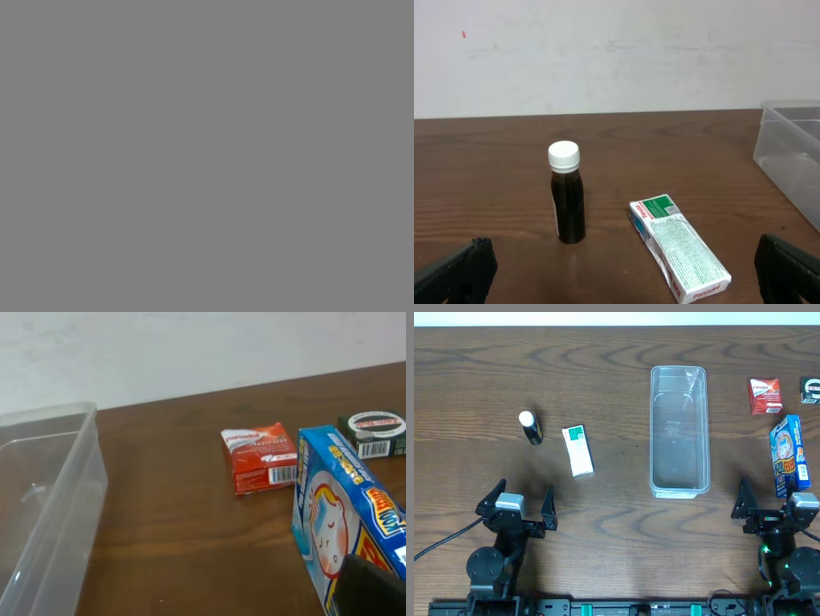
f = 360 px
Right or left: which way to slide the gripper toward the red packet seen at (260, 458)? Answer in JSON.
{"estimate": "right"}
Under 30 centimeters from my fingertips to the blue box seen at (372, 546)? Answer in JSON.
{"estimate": true}
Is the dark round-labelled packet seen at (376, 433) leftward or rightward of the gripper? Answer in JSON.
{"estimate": "right"}
